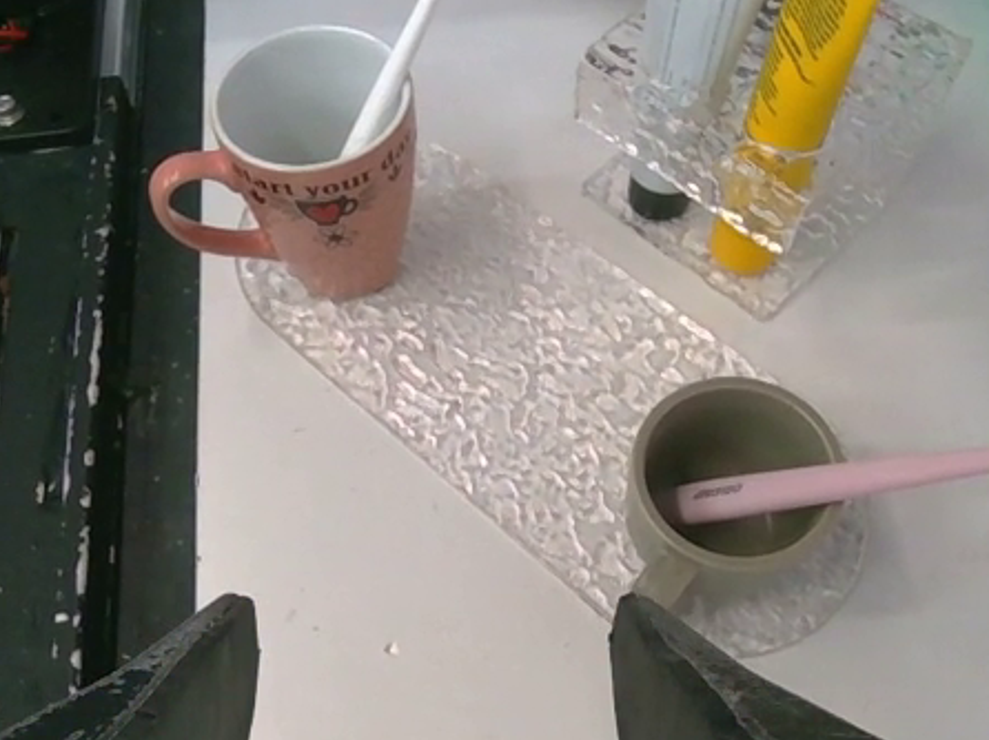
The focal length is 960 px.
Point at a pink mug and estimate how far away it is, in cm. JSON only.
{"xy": [329, 200], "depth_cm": 32.5}
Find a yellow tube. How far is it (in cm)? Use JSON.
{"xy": [826, 16], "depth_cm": 28.3}
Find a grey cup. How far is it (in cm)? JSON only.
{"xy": [728, 428], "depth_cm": 32.1}
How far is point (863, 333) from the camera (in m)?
0.383
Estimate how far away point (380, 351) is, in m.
0.388
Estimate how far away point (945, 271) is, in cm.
39.4
